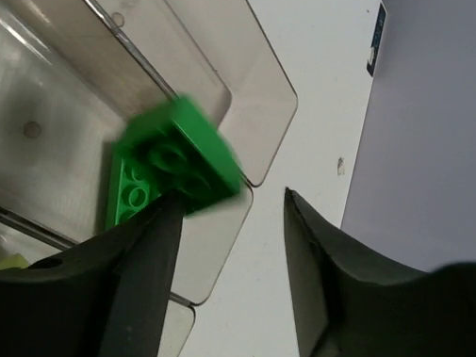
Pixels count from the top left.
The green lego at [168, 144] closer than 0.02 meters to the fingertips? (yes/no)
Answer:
No.
